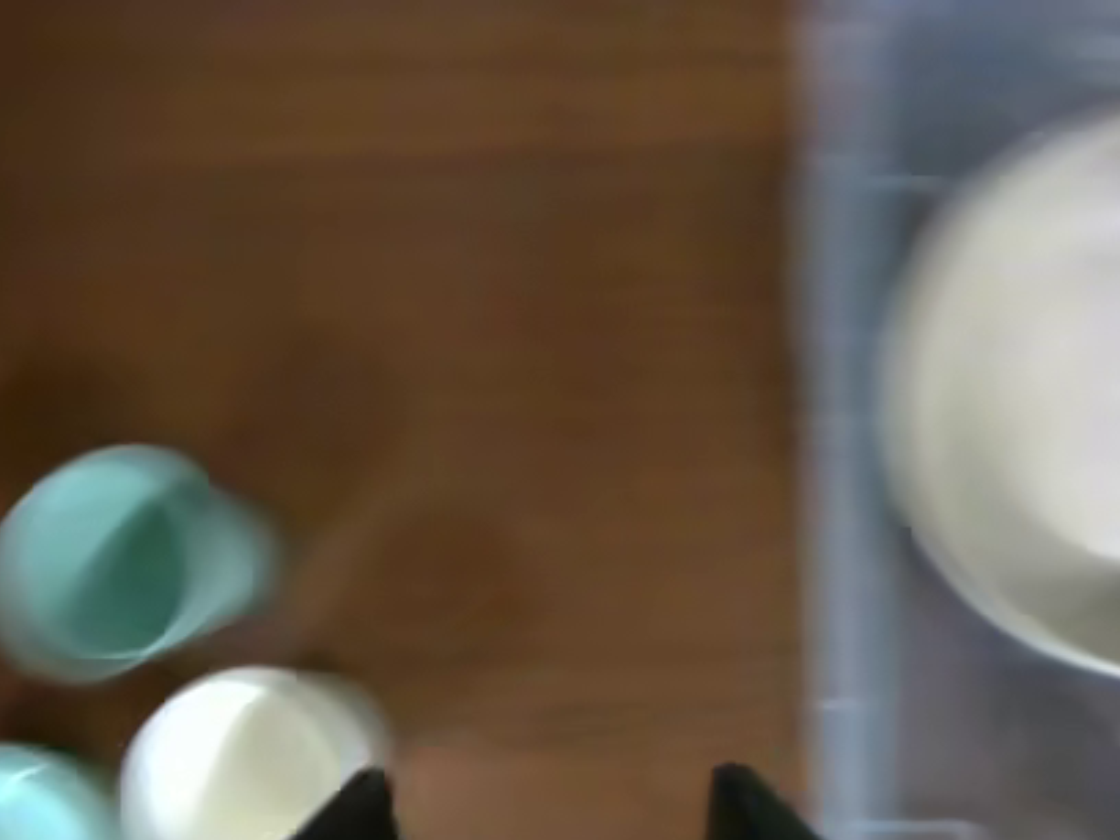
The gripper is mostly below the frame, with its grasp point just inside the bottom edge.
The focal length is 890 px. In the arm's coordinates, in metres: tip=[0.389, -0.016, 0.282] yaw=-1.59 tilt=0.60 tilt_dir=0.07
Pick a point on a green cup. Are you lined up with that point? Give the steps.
Green cup: pixel (130, 561)
Spot straight below the gripper: (597, 669)
Gap right in the image ≈ -0.206 m
Gap up in the image ≈ 0.044 m
Image right, in the arm's axes = (cos(yaw), sin(yaw)) = (cos(-1.59), sin(-1.59)) = (-0.019, -1.000)
Image up, in the arm's axes = (-sin(yaw), cos(yaw)) = (1.000, -0.019)
Move = gap right × image right + gap up × image up = -0.206 × (-0.019, -1.000) + 0.044 × (1.000, -0.019) = (0.048, 0.205) m
Goal = tip + move = (0.389, -0.016) + (0.048, 0.205) = (0.437, 0.189) m
Length of the move = √(0.048² + 0.205²) = 0.211 m
Lined up (within 0.02 m)? 0.211 ≥ 0.02, so no
